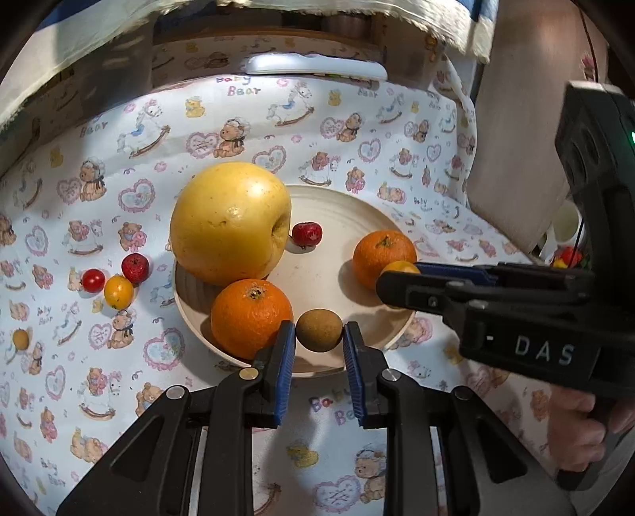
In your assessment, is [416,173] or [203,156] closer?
[203,156]

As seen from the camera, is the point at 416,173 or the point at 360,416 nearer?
the point at 360,416

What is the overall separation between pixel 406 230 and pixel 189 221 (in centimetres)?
22.0

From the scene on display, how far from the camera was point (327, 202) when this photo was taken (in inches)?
9.89

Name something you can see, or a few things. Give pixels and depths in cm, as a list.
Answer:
- cream plate [337,214]: 24.7 cm
- white remote [313,66]: 16.5 cm
- small brown kiwi [318,330]: 11.5 cm
- bear-print cloth [357,131]: 24.7 cm
- big yellow apple [230,222]: 12.7 cm
- small red fruit [306,233]: 20.4 cm

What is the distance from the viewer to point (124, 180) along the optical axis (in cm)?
14.9

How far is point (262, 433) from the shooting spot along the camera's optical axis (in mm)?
118

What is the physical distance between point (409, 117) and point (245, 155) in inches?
8.59

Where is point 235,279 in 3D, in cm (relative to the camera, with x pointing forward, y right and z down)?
(14.8, -5.1, 0.9)

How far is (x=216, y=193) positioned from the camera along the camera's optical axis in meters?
0.127

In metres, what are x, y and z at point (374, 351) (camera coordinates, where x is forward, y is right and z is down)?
(0.094, 0.024, 0.036)

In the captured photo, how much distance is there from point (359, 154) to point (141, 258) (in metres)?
0.264

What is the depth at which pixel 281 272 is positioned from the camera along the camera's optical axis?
0.195m

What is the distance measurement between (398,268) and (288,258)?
99mm

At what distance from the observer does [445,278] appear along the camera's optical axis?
10.0 centimetres

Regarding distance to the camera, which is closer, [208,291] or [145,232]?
[208,291]

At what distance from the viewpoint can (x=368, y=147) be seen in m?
0.272

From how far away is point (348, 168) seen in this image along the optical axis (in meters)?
0.281
